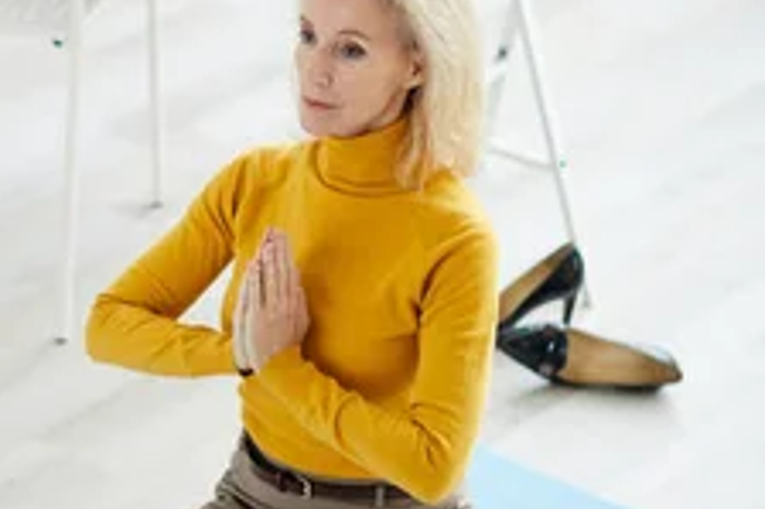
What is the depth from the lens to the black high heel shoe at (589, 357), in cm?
452.7
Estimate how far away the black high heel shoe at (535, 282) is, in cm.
460.9
